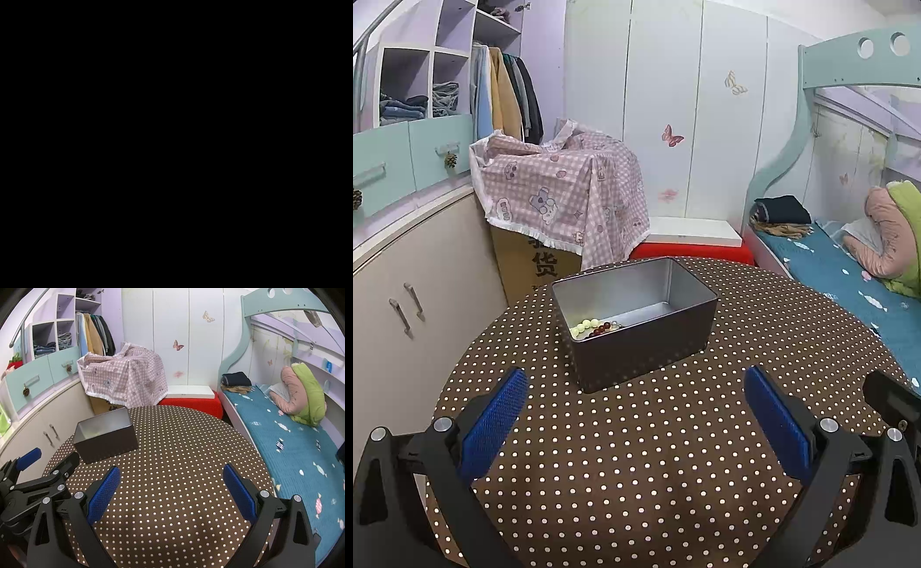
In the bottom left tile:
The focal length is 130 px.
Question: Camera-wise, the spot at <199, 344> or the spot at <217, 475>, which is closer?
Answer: spot at <217, 475>

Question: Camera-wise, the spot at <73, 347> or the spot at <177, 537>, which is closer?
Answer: spot at <177, 537>

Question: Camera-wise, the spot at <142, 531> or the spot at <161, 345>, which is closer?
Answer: spot at <142, 531>

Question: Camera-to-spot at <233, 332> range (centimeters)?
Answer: 109.3

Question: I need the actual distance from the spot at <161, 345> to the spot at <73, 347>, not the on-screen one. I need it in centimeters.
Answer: 95.3

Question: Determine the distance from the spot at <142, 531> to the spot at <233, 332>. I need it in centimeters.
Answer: 177.6

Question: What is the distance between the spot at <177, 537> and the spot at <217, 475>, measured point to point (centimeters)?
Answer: 13.8

